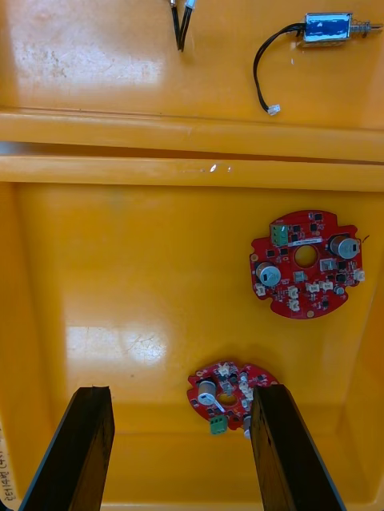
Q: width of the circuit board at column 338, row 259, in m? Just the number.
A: 0.090
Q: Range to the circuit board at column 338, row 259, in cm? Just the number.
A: 25.3
